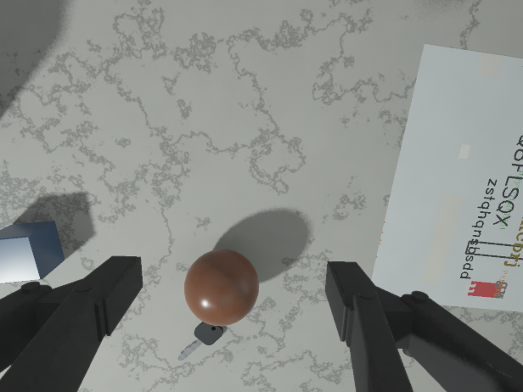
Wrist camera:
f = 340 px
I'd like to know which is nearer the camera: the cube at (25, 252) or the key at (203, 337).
the cube
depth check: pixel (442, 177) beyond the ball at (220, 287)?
yep
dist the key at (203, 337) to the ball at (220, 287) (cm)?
9.4 centimeters
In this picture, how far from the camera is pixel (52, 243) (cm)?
26.7 centimeters
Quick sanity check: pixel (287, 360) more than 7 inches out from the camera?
yep
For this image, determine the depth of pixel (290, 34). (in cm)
24.6 centimeters
